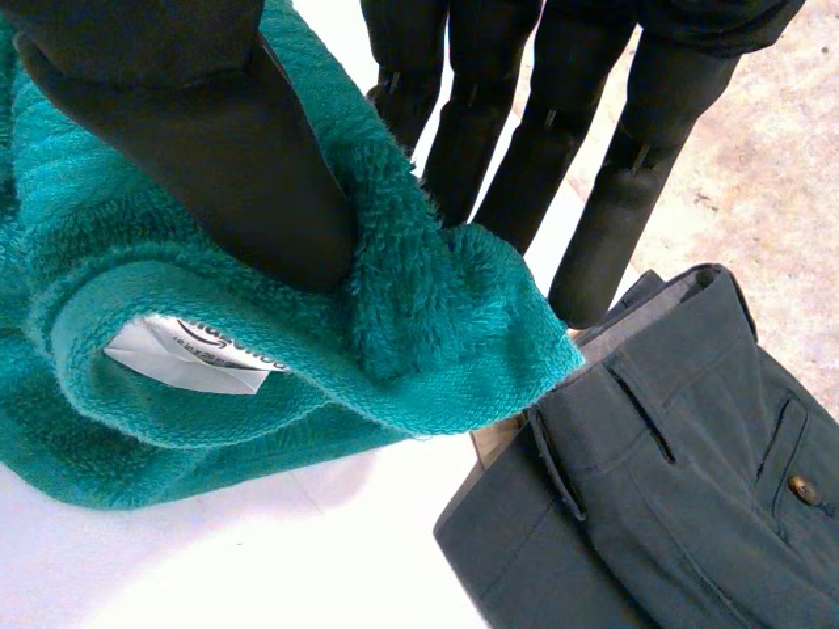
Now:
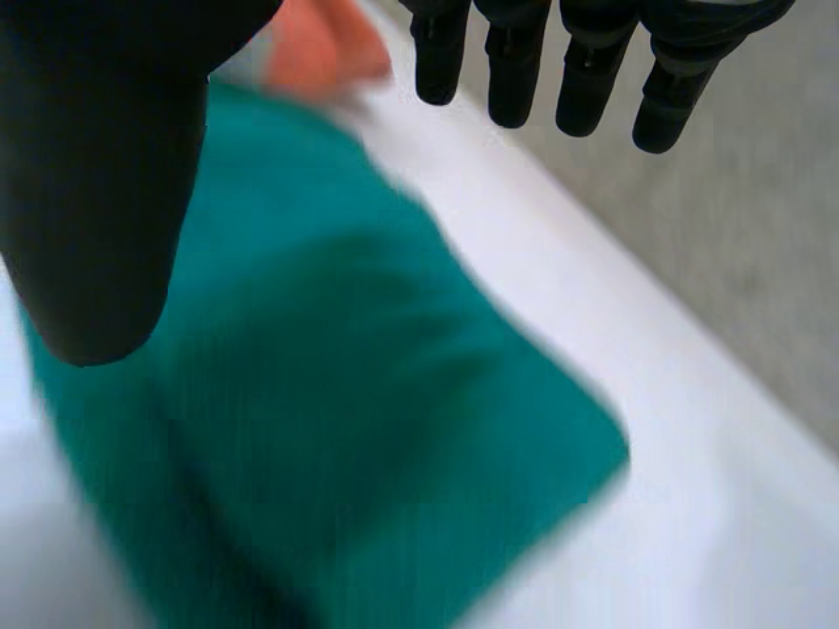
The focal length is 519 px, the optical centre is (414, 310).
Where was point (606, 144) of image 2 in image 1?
out of view
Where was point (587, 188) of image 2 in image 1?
out of view
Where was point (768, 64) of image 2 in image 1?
out of view
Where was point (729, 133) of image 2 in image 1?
out of view
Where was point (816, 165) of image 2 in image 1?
out of view
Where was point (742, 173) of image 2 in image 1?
out of view
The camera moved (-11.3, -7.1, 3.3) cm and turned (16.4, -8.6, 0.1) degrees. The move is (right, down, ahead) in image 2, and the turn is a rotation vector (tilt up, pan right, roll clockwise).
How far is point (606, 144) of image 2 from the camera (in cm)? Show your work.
Same point in image 1: out of view, so can't triangulate
Estimated depth ≈ 66.6 cm
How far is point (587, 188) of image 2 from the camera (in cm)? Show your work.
Same point in image 1: out of view, so can't triangulate
Estimated depth ≈ 68.7 cm
